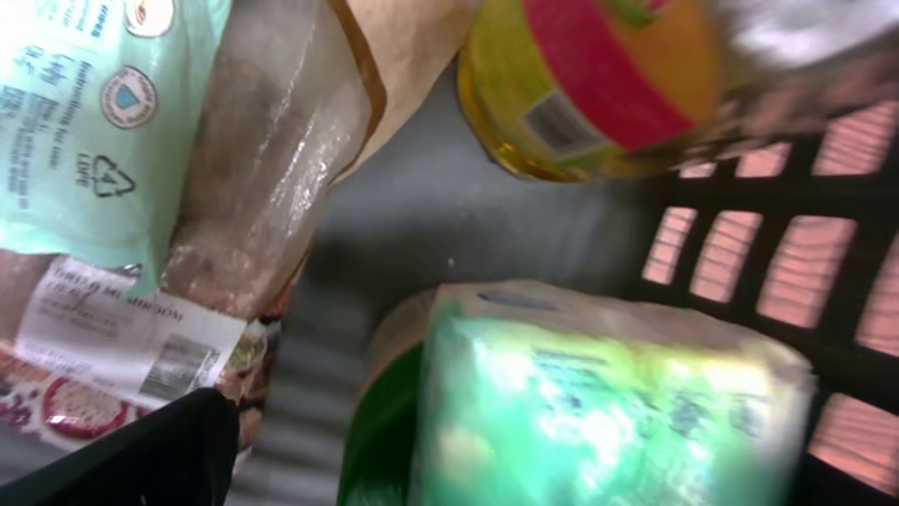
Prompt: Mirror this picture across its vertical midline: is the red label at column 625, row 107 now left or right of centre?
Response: Left

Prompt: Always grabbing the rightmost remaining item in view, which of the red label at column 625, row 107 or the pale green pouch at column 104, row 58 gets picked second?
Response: The pale green pouch

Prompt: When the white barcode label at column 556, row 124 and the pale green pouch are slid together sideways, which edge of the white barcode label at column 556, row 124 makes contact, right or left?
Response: Left

